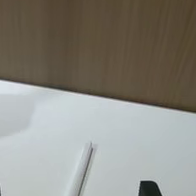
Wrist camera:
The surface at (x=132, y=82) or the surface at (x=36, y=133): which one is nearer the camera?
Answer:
the surface at (x=36, y=133)
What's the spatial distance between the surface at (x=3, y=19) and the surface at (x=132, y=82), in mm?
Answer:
approximately 176 mm
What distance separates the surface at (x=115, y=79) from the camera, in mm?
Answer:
approximately 423 mm
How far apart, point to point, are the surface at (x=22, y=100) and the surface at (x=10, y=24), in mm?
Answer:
approximately 95 mm
